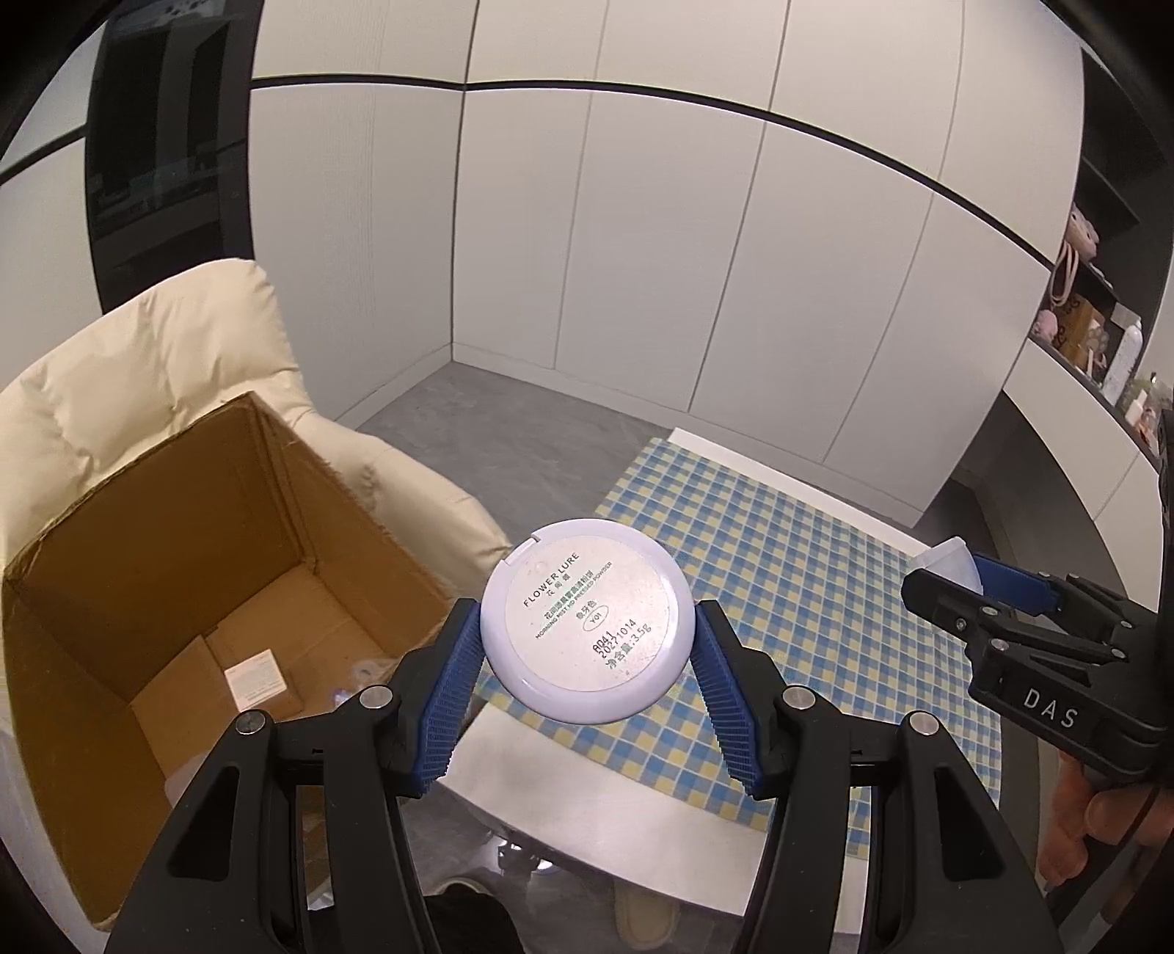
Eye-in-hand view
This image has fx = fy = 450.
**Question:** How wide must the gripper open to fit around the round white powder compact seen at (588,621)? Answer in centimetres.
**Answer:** 5.5 centimetres

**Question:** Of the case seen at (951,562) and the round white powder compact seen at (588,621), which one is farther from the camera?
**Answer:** the case

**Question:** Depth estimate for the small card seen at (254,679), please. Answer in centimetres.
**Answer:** 27.3 centimetres

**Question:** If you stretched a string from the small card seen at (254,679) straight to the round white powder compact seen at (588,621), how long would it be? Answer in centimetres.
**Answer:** 33.8 centimetres

